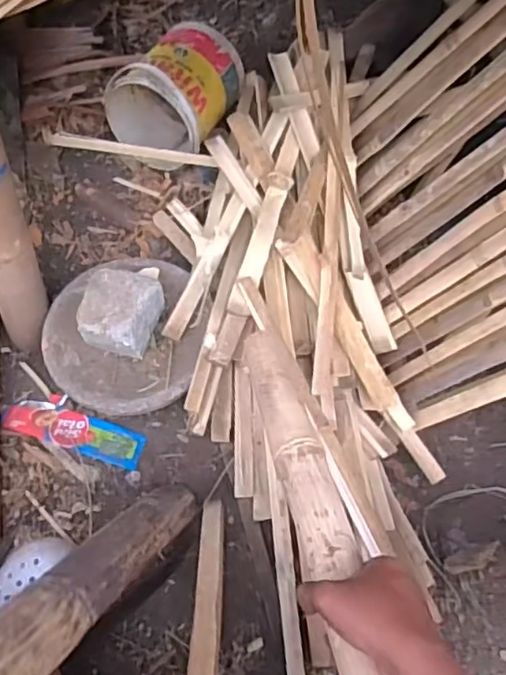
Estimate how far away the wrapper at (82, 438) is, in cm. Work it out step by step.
Edges: (5, 406), (142, 452)
True size ≈ 20.6 cm
Size in pixels = √((142 − 5)² + (452 − 406)²) = 145 px
Focal length ≈ 630 px
Depth = focal length × true size / size in pixels = 630 × 20.6 / 145 = 89.5 cm
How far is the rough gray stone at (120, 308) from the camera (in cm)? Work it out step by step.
Edges: (120, 269), (120, 356)
True size ≈ 12.3 cm
Size in pixels = 356 − 269 = 87 px
Depth = focal length × true size / size in pixels = 630 × 12.3 / 87 = 89.1 cm
